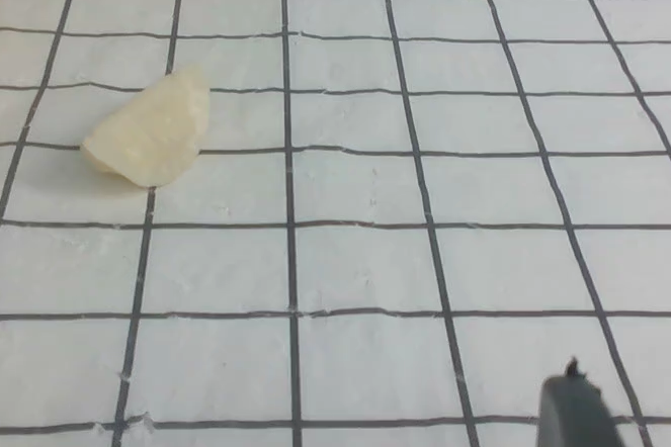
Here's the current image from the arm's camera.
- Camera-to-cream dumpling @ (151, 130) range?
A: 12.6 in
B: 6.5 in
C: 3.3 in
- A
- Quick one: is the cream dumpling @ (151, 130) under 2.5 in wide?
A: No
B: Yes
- B
